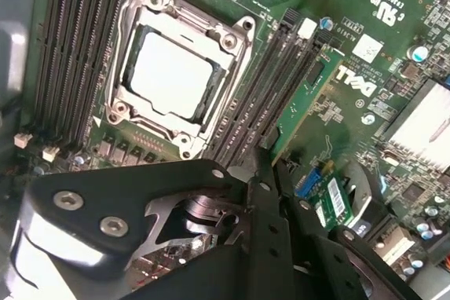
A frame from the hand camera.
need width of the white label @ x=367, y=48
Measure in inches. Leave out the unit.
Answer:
0.5
